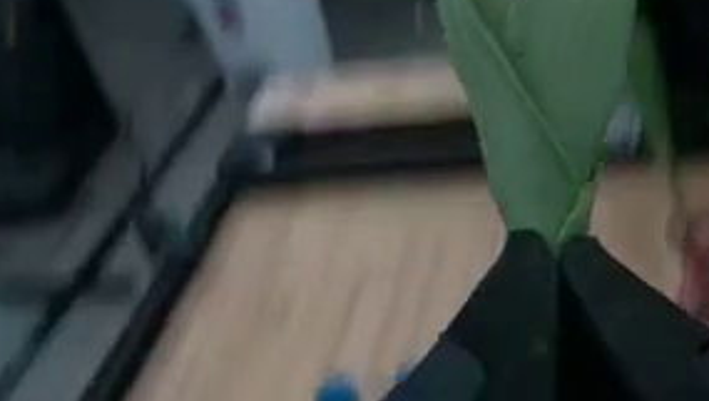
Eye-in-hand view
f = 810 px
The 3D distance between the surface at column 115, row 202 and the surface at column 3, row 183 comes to thirty-one centimetres.
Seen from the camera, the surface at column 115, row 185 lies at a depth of two hundred forty centimetres.
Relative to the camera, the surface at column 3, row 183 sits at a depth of two hundred thirty-eight centimetres.
